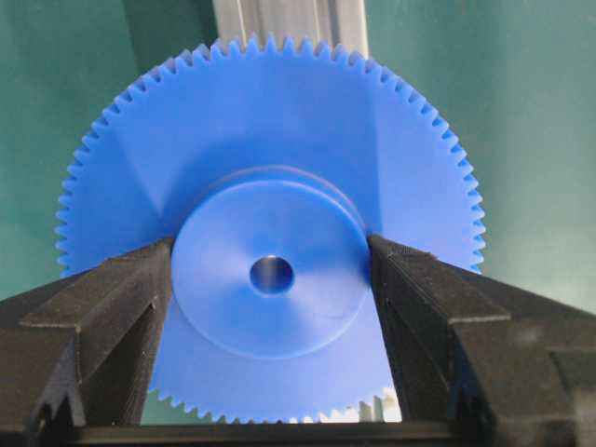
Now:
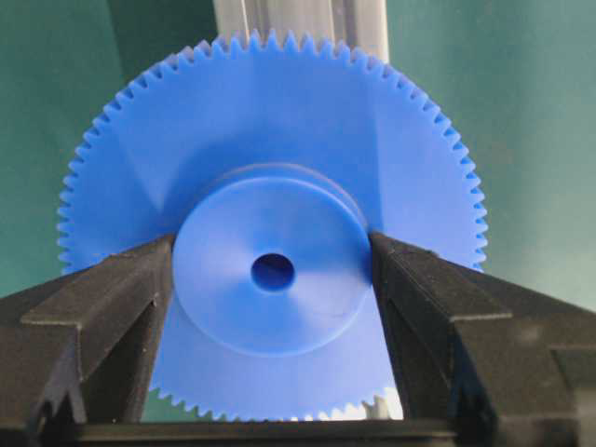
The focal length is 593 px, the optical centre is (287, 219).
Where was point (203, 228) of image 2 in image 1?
moved
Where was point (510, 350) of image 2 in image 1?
on the gripper
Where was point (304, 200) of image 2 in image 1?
moved
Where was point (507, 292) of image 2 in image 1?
on the gripper
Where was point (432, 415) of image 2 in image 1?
on the gripper
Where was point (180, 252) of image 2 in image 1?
moved
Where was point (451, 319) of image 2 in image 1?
on the gripper
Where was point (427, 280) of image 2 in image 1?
on the gripper
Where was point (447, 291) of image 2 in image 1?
on the gripper
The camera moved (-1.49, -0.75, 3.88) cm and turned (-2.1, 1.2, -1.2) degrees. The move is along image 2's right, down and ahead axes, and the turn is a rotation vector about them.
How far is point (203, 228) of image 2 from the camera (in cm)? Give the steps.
In image 1: it moved, so can't triangulate
Depth ≈ 15.0 cm
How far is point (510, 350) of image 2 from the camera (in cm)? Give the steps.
In image 1: it moves with the camera, so can't triangulate
Depth ≈ 8.9 cm
